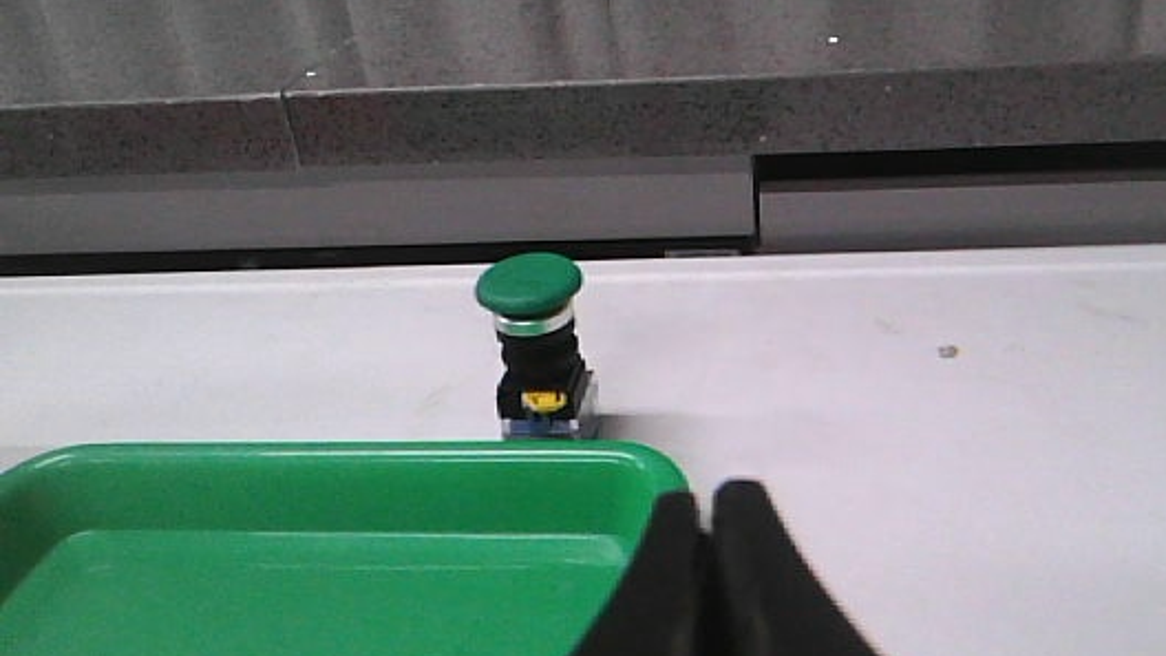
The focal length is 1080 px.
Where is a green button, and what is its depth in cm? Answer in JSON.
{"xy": [526, 286], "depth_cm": 38.3}
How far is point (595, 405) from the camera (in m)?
0.423
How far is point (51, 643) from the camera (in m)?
0.352
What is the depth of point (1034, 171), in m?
0.535
